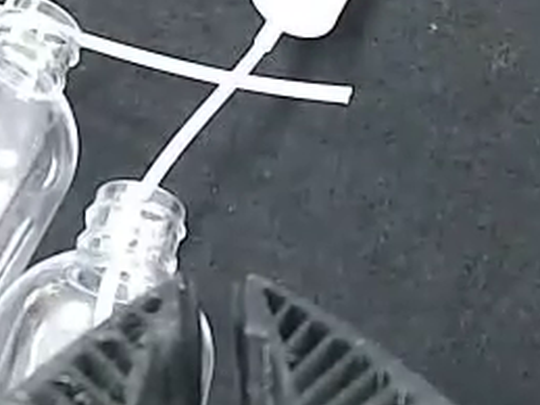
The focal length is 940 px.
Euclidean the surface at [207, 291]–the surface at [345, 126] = 5.3 cm
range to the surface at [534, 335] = 20.1 cm
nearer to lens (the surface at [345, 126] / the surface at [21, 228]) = the surface at [21, 228]
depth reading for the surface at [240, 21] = 23.3 cm
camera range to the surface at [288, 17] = 22.3 cm
